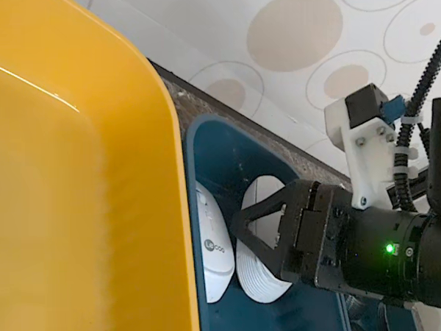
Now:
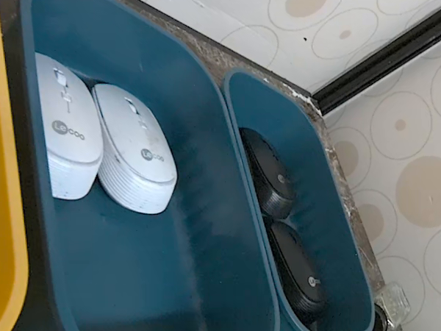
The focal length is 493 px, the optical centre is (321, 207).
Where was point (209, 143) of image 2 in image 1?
hidden
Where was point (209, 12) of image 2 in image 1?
[300, 126]
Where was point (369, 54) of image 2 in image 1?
hidden
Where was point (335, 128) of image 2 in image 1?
hidden
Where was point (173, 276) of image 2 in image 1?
out of view
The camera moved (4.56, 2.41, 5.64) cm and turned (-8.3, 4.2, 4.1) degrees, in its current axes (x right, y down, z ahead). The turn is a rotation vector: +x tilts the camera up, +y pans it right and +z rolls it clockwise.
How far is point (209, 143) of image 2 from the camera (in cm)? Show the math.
Same point in image 1: hidden, so can't triangulate
Depth by eye ~ 39.5 cm
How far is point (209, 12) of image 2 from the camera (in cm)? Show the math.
Same point in image 1: (300, 126)
Lens distortion: small, but non-square pixels can throw off triangulation
Depth by eye ~ 58.5 cm
